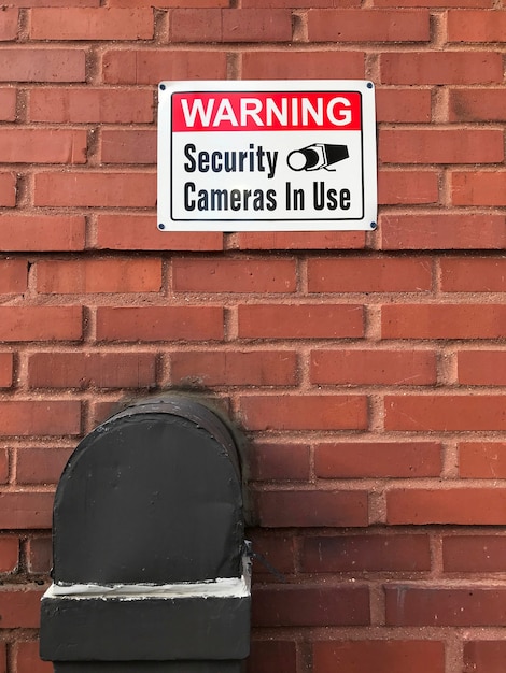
The vector from the red brick at (379,656) to pixel (265,290) has a length of 0.59 m.
The distance from the camera to the red brick at (379,656) is 1.49 m.
The z-distance from the camera to pixel (265,290) is 1.53 m.
The z-distance from the camera to pixel (185,284) is 1.53 m.
In this image, the depth of pixel (416,135) is roughly 1.54 m.
